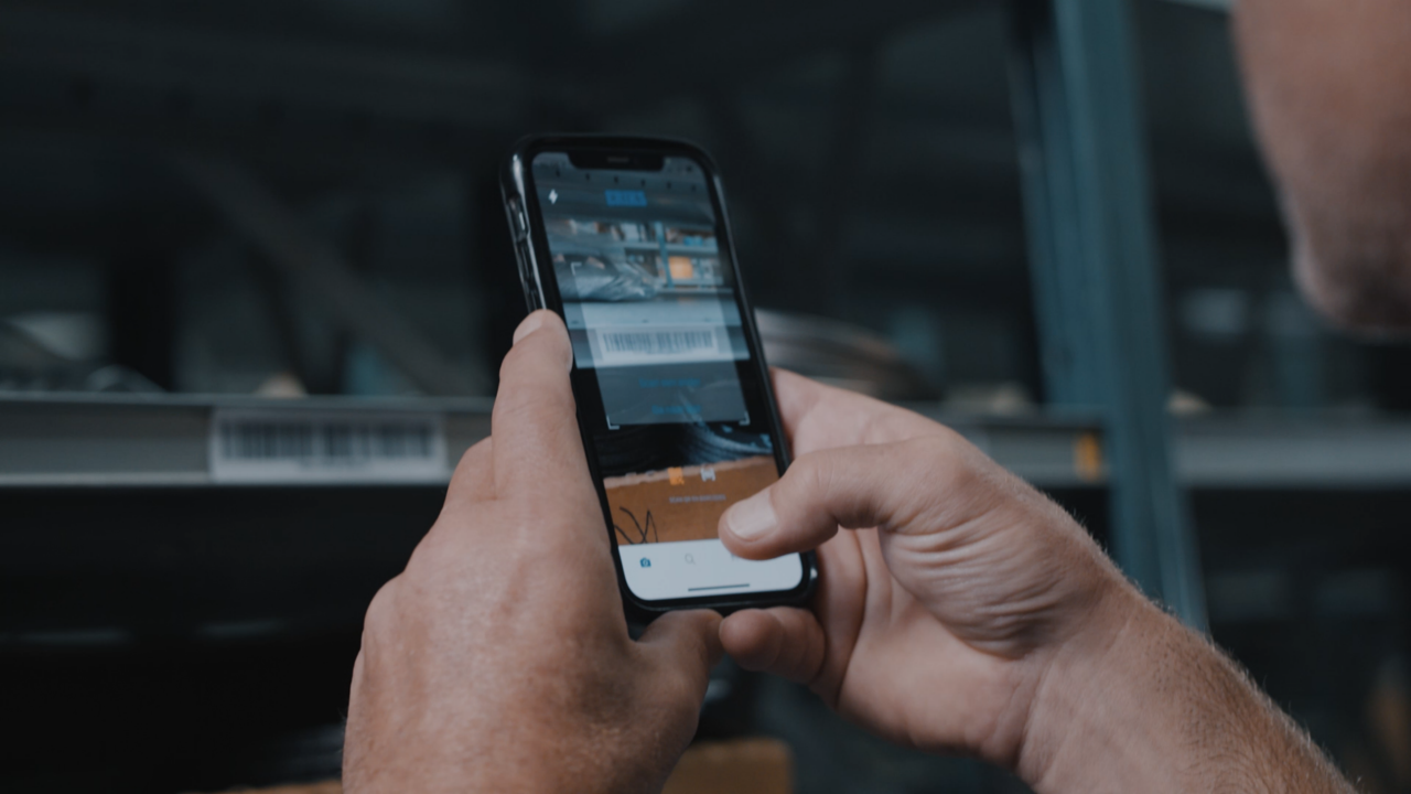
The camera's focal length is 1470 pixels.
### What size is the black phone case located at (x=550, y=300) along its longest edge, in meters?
About 0.150m.

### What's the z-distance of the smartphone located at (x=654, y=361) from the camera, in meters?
The depth is 0.443m.

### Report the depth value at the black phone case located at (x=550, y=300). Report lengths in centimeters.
43.0cm from the camera.

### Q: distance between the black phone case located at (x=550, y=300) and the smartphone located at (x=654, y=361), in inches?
Somewhere around 1.4in.

